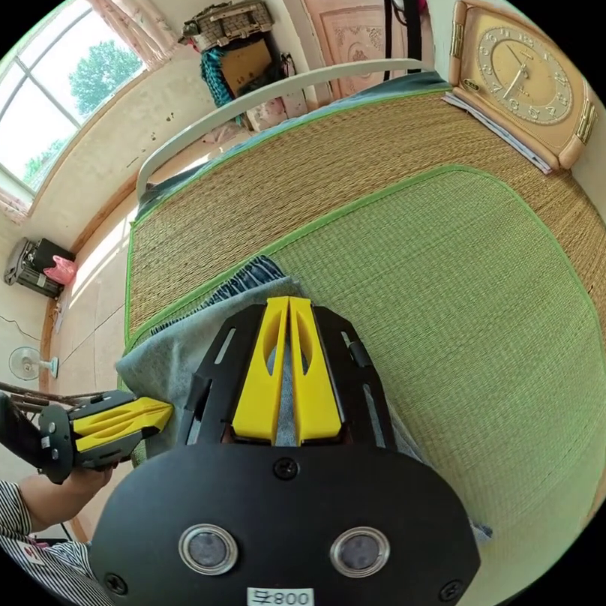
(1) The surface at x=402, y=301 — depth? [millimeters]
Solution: 233 millimeters
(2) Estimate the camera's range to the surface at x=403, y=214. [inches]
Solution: 10.6 inches
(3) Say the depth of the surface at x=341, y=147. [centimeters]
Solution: 34.6 centimeters
